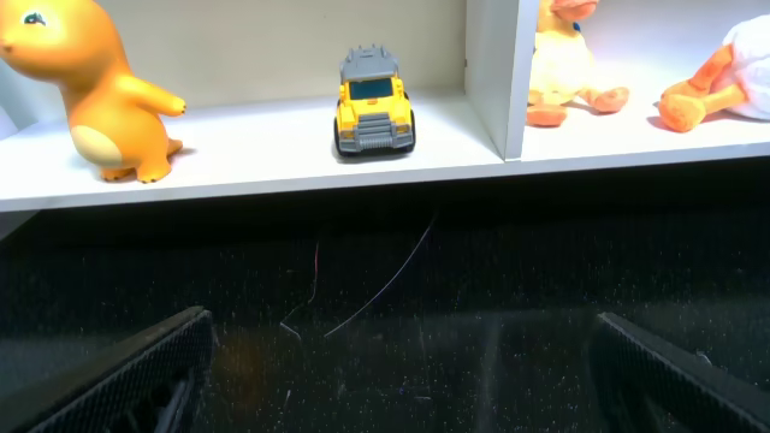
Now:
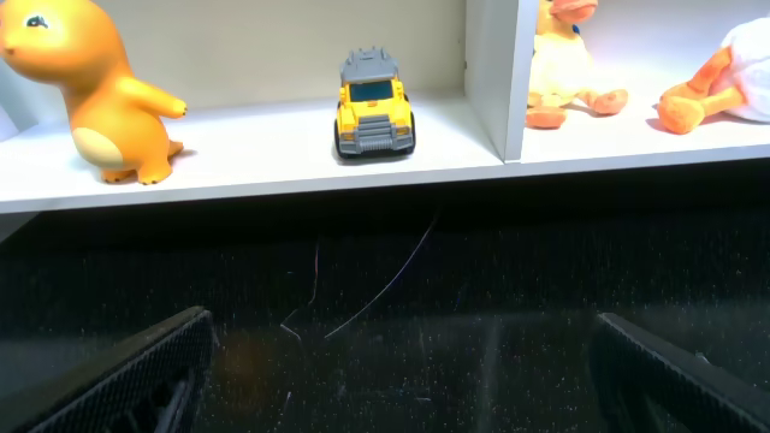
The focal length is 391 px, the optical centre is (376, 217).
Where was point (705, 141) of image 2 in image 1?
[706, 139]
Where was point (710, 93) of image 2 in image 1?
[711, 91]
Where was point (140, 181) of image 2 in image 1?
[139, 179]
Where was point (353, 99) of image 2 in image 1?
[352, 97]
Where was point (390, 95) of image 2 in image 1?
[390, 93]
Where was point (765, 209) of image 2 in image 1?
[766, 208]
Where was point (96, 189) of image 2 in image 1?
[95, 187]
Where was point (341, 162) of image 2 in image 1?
[340, 161]
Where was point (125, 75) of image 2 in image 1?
[124, 72]
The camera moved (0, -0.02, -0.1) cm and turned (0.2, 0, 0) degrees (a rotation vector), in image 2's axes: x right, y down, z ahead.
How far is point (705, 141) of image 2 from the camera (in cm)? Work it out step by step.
Same point in image 1: (706, 139)
Lens distortion: small
Corrected for the turn = (706, 139) rotated by (-0.2, 0, 0) degrees = (706, 140)
Disparity in x = 706 − 705 = 1 px, too small to triangulate
Depth by eye ≈ 28.7 cm
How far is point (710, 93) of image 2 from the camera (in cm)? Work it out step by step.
Same point in image 1: (711, 91)
Lens distortion: small
Corrected for the turn = (711, 91) rotated by (-0.2, 0, 0) degrees = (711, 93)
Disparity in x = 711 − 710 = 1 px, too small to triangulate
Depth by eye ≈ 30.6 cm
